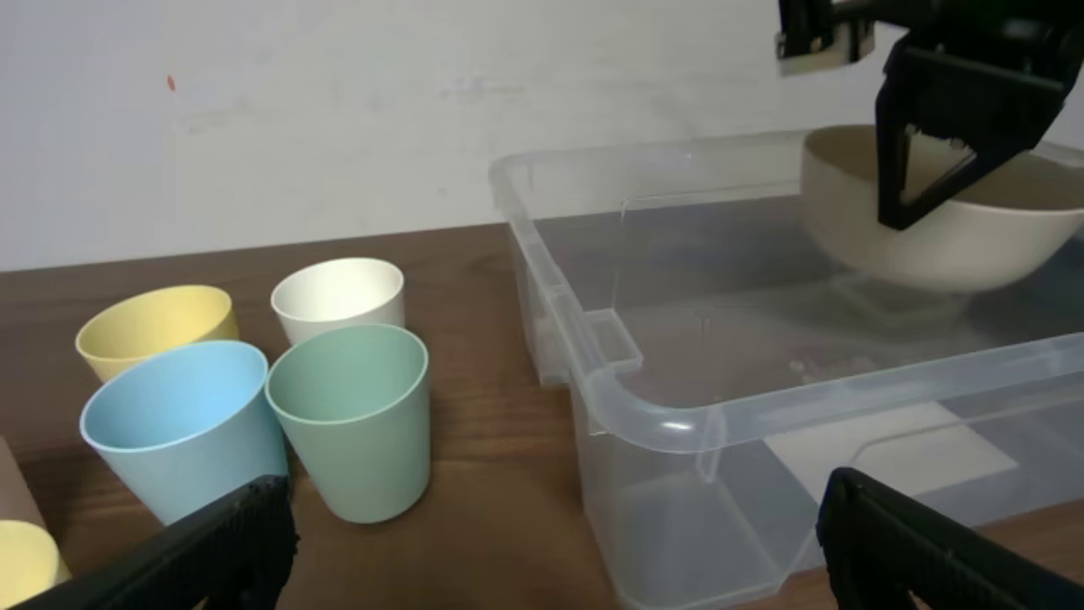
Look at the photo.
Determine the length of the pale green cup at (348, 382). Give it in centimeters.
10.1
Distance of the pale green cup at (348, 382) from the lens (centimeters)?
30.9
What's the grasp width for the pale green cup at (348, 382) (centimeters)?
6.7
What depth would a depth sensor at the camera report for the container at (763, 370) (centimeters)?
38.3
